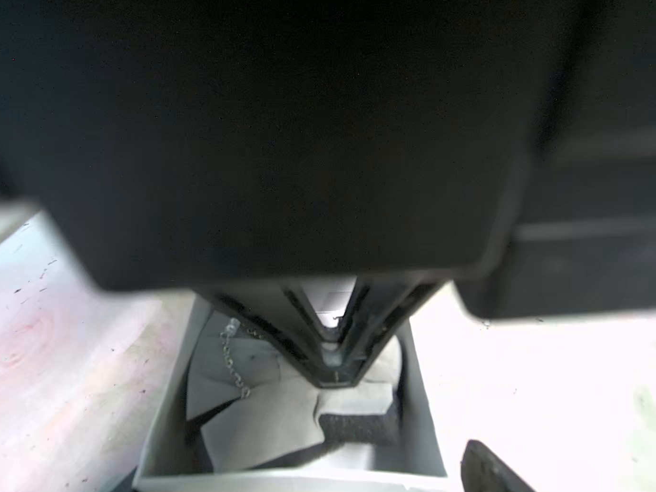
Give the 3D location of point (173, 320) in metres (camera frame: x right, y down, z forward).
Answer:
(-0.084, 0.038, 0.168)

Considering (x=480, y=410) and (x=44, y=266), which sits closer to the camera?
(x=480, y=410)

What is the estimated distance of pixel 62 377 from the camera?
0.151 m

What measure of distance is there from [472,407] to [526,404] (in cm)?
2.1

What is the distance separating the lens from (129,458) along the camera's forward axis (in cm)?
12.4

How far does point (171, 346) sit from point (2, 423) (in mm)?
78

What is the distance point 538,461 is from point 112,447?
16.6 centimetres

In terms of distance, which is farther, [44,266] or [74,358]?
[44,266]

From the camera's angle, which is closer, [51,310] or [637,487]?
[637,487]

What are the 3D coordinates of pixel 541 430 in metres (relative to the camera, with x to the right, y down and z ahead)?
(0.080, 0.065, 0.119)

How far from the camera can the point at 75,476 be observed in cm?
12.1

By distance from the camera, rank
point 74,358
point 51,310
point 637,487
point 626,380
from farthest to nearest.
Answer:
point 51,310 → point 74,358 → point 626,380 → point 637,487

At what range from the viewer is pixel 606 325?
14.5 centimetres

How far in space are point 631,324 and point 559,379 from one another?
4.6 cm

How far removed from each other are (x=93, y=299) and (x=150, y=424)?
92mm

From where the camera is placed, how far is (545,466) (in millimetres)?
111

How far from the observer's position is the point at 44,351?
0.533ft

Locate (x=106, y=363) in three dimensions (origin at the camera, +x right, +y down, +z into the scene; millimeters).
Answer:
(-111, 55, 154)

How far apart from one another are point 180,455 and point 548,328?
0.507 feet

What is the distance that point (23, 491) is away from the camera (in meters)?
0.119

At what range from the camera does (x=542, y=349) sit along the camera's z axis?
0.140m

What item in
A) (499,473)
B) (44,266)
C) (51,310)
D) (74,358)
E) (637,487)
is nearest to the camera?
(499,473)

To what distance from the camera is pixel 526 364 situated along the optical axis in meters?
0.136
